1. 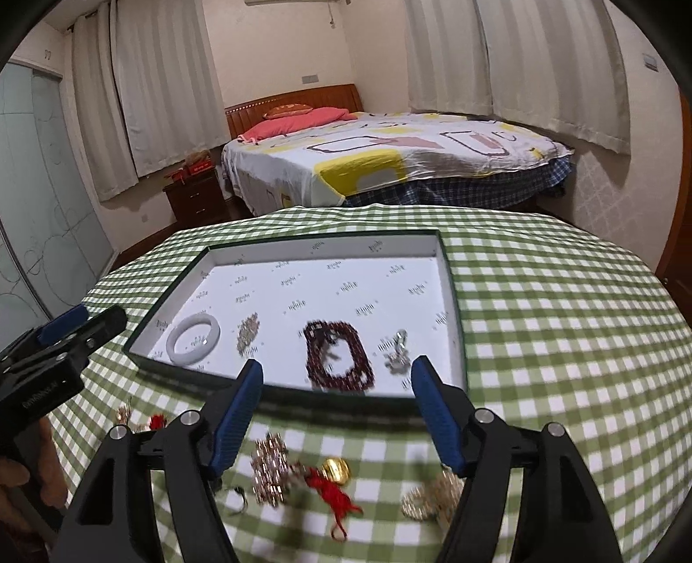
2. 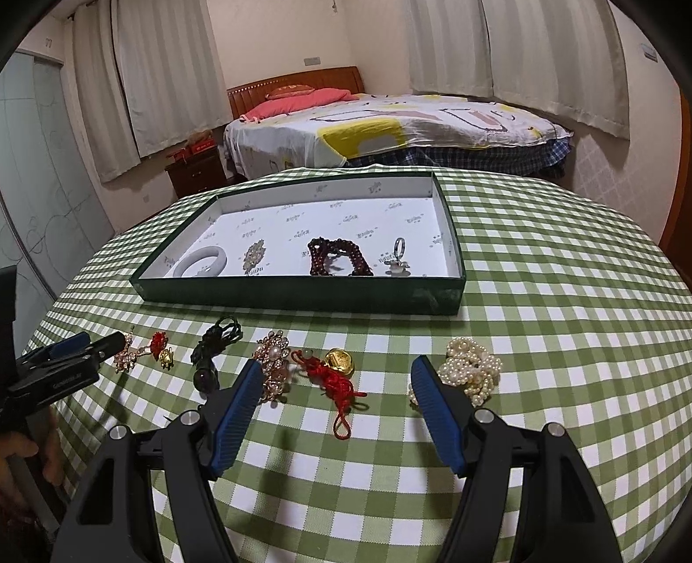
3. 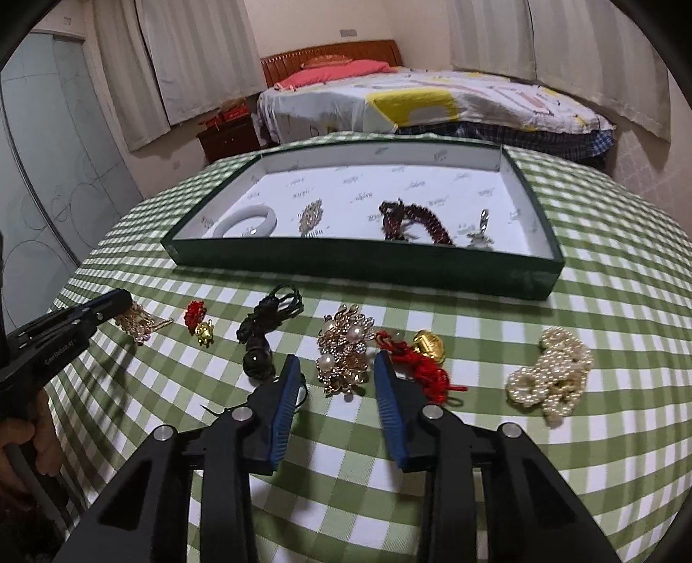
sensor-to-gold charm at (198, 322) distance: 7.0 in
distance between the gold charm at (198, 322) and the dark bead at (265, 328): 2.4 in
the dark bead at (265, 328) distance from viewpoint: 6.4 in
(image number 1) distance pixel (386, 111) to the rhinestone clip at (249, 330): 104.0 in
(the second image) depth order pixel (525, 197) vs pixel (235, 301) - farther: pixel (525, 197)
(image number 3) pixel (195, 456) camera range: 2.3 in
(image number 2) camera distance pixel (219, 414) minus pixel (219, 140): -76.9 in
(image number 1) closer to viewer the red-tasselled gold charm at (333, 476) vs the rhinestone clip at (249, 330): the red-tasselled gold charm
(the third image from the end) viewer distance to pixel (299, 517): 4.7 in
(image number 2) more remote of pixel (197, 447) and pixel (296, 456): pixel (296, 456)
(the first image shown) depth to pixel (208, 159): 72.6 in
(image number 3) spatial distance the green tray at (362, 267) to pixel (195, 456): 5.5 in
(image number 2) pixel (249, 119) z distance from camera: 70.8 in
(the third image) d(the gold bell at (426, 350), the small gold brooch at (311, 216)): 6.4 in
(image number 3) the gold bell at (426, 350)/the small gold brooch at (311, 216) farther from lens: the small gold brooch
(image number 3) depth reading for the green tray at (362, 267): 6.8 in
